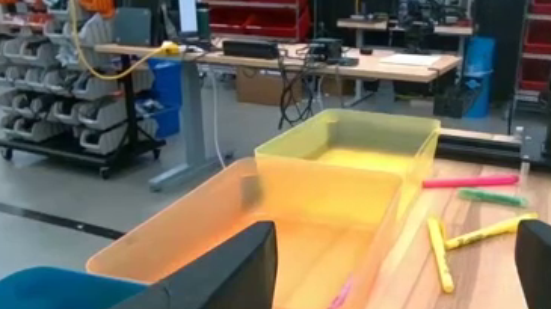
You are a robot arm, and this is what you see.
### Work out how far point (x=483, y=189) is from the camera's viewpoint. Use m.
about 0.625 metres

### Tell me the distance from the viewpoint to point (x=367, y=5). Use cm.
about 498.8 centimetres

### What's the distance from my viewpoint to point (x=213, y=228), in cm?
about 51.1 centimetres

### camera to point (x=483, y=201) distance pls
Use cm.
about 58.7 centimetres

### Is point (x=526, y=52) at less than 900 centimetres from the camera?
yes

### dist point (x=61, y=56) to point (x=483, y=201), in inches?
about 114.1 inches

